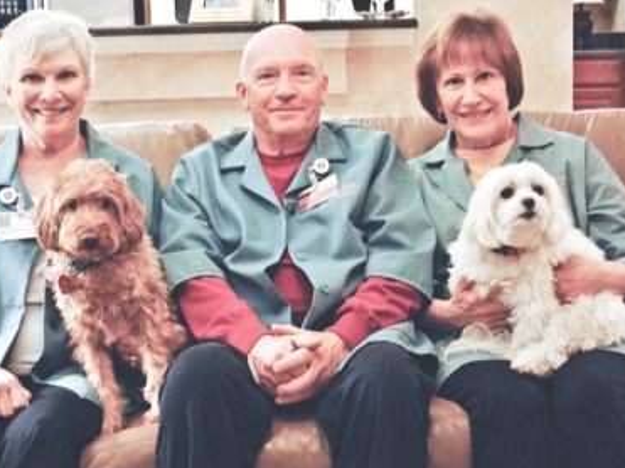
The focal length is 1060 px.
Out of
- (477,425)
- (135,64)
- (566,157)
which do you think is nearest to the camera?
(477,425)

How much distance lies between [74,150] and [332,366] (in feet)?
2.42

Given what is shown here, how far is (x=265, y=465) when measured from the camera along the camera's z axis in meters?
1.85

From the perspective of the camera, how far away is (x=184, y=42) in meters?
3.69

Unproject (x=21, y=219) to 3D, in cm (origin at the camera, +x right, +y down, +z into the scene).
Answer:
(-58, -3, 210)

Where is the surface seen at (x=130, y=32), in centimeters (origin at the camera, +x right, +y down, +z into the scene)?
(-63, -70, 366)

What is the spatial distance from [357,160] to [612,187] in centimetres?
54

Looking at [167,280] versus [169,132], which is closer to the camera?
[167,280]

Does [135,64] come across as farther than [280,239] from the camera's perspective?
Yes

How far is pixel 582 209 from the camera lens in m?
2.23

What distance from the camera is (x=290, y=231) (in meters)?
2.17

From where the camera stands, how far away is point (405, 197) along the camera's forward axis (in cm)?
222

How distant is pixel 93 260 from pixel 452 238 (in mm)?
755

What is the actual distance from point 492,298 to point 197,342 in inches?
22.9

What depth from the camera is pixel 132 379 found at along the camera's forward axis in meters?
2.10

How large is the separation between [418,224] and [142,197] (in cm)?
58

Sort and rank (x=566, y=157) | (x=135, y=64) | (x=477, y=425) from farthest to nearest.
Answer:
(x=135, y=64) → (x=566, y=157) → (x=477, y=425)

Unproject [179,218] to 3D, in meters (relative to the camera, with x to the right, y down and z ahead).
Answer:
(-0.27, -0.03, 2.16)

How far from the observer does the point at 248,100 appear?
2242 millimetres

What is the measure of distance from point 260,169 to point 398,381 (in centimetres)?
60

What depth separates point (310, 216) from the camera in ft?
7.13

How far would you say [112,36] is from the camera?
3.66 metres

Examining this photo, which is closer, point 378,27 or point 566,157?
point 566,157
